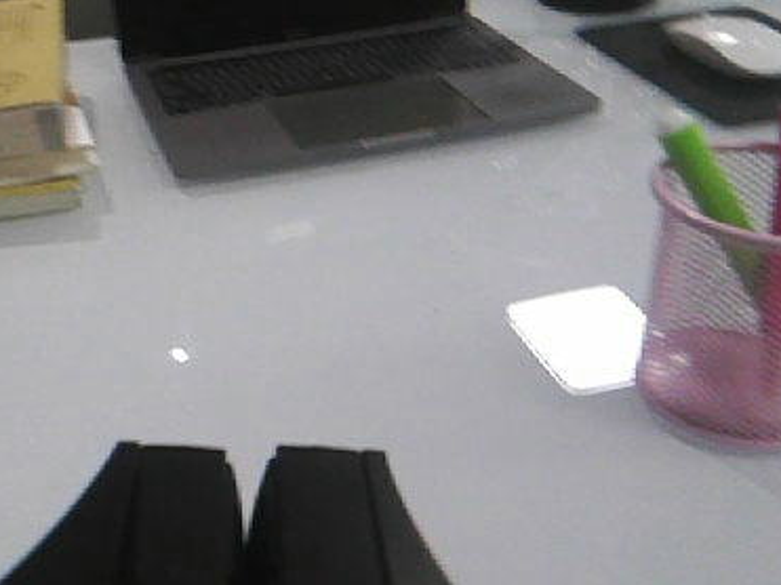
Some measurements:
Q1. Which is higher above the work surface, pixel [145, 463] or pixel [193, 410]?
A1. pixel [145, 463]

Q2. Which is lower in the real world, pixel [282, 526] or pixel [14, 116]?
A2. pixel [14, 116]

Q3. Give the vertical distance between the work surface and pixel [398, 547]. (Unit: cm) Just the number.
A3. 22.8

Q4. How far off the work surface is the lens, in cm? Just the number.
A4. 30.1

